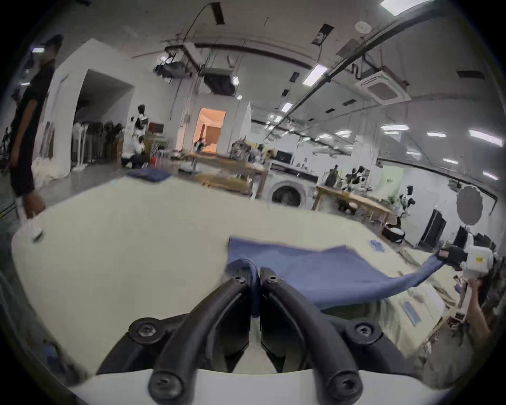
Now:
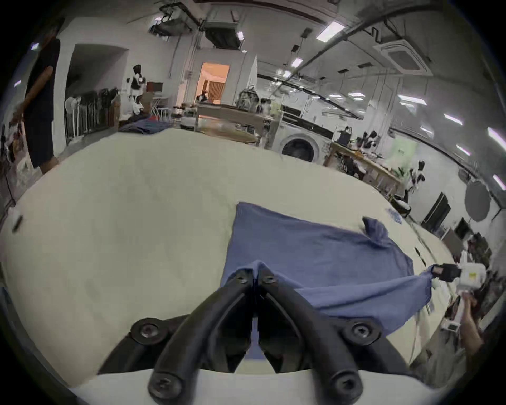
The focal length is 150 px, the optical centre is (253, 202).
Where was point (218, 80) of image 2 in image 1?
[215, 124]
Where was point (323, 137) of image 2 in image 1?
[309, 183]
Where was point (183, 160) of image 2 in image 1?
[184, 210]
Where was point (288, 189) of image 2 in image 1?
[270, 234]
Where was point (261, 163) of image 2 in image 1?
[249, 212]
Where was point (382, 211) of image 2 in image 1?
[365, 243]
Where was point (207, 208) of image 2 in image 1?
[204, 250]
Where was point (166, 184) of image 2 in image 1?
[172, 230]
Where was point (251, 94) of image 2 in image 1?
[243, 146]
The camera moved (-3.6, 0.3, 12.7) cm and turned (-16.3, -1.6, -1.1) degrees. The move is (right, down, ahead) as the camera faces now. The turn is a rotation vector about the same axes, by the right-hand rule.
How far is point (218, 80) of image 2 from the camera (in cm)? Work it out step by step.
In image 1: (215, 124)
Lens distortion: too large to triangulate
Depth ≈ 466.0 cm
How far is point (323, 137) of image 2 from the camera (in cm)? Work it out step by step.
In image 1: (309, 183)
Lens distortion: too large to triangulate
Depth ≈ 134.8 cm
